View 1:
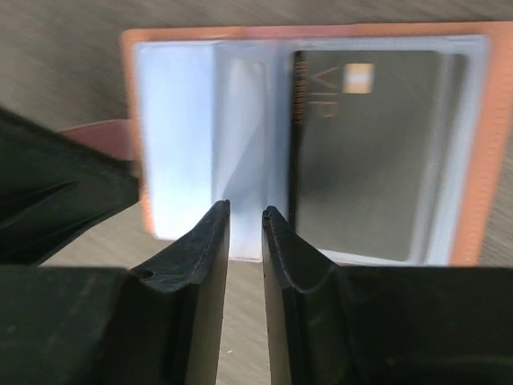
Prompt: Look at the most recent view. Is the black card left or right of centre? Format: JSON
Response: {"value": "right"}

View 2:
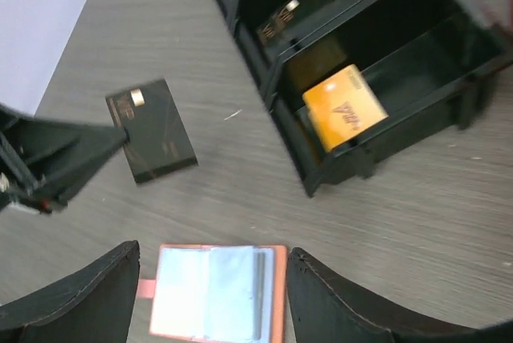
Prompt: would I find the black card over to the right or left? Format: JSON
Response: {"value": "left"}

